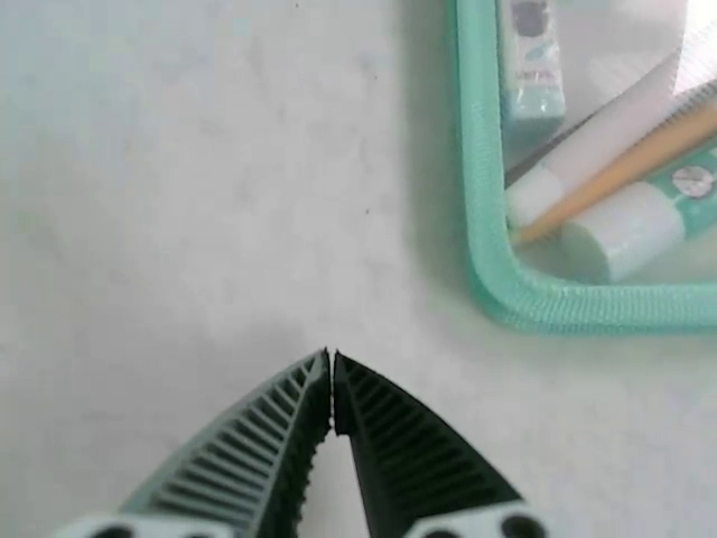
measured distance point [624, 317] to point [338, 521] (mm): 112
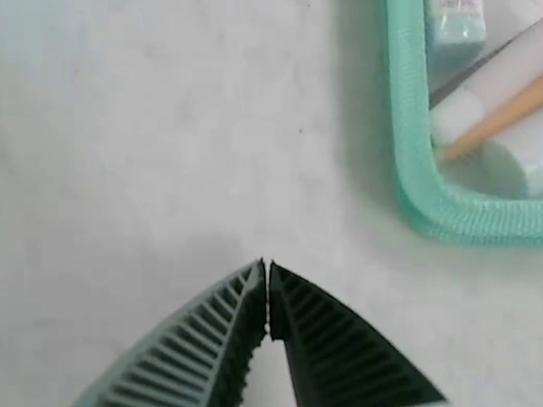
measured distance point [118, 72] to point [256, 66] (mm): 54
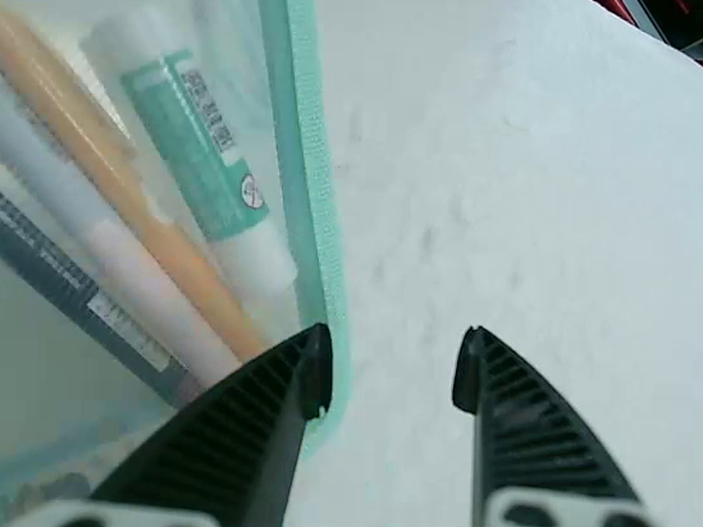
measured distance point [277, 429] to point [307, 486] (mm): 108
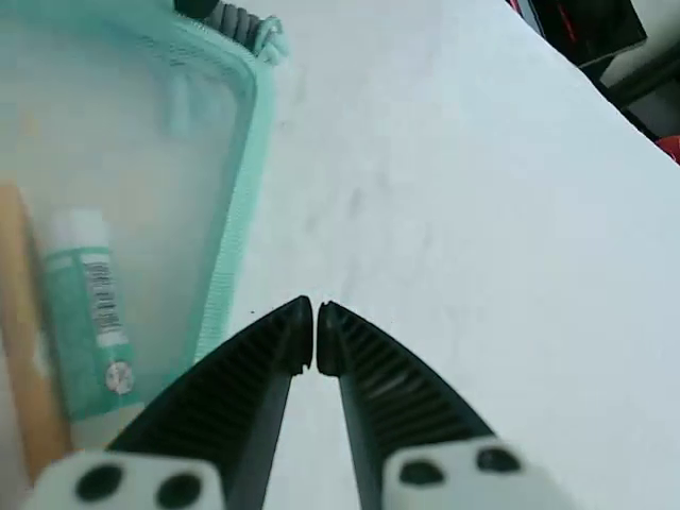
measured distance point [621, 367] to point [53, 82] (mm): 349
